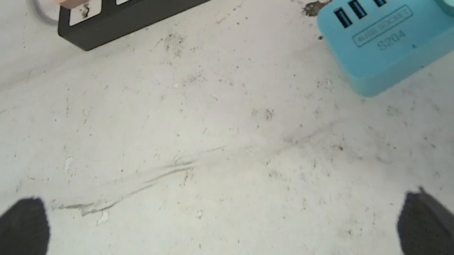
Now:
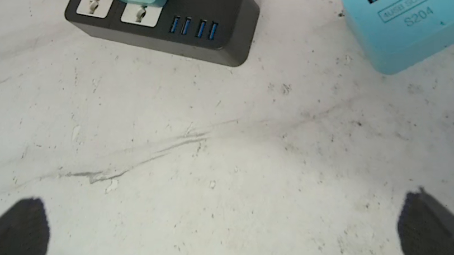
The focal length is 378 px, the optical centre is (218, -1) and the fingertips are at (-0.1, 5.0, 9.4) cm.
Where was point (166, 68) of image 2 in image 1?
[154, 96]
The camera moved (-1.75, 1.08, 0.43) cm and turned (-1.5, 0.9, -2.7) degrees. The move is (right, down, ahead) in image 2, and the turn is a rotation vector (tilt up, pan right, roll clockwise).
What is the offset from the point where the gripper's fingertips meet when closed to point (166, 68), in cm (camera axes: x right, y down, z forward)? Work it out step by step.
In image 1: (154, 96)
Lens distortion: small
Corrected for the turn = (154, 96) rotated by (1.5, -0.9, 2.7) degrees = (144, 83)
Shift in x = 144 - 166 = -22 px
Pixels from centre = 144 - 218 = -74 px
Depth = (focal length × move right - pixels from centre × move ahead) / shift = (378 × (-1.75) - (-74) × 0.43) / (-22) = (-661.5 - (-31.82)) / (-22) = -629.68 / (-22) = 28.6 cm
Right of the camera ≈ -3.9 cm
Down from the camera ≈ 4.9 cm
From the fingertips = (right, down, depth) - fingertips = (-3.9, 4.9, 28.6) - (-0.1, 5.0, 9.4) = (-3.8, -0.1, 19.2) cm
Would the fingertips close on that exact spot? no
